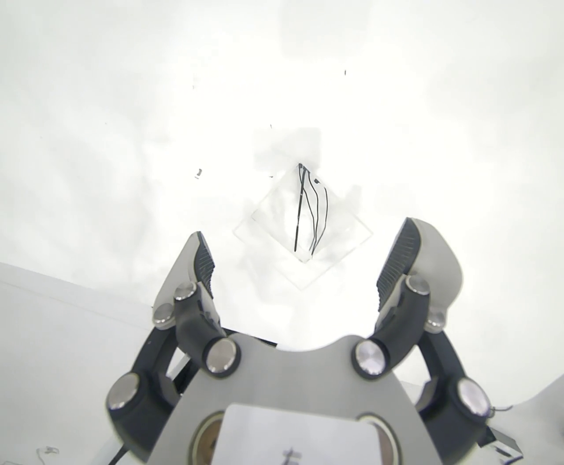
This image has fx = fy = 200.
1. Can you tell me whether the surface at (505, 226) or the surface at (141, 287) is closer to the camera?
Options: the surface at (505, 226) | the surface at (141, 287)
the surface at (505, 226)
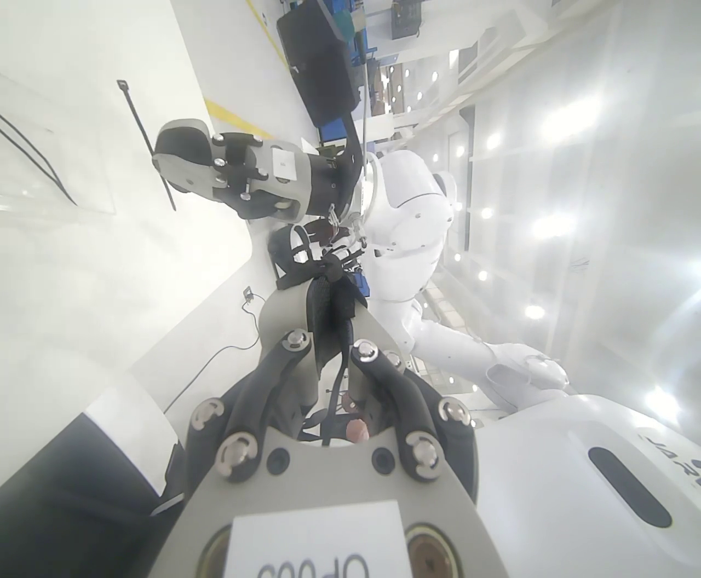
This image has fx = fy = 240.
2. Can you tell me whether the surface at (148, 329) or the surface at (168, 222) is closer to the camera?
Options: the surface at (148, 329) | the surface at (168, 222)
the surface at (148, 329)
